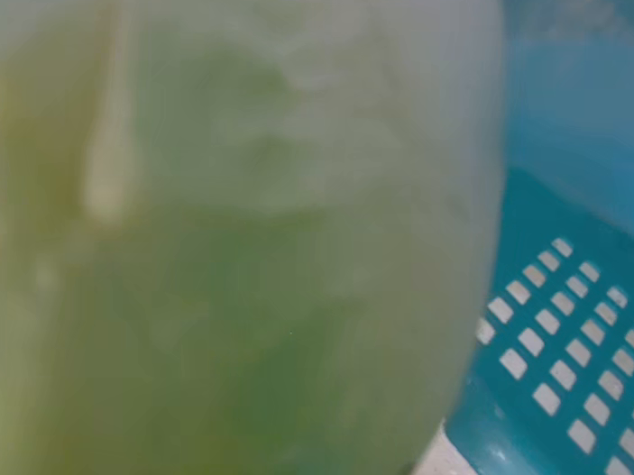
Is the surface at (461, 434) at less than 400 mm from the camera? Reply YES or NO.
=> YES
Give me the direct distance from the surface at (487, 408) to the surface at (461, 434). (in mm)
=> 10 mm
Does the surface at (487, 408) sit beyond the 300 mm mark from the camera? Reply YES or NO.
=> NO
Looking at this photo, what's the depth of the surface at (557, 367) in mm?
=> 190 mm
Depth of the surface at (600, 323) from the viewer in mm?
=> 213 mm
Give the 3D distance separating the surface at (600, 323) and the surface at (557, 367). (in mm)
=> 31 mm
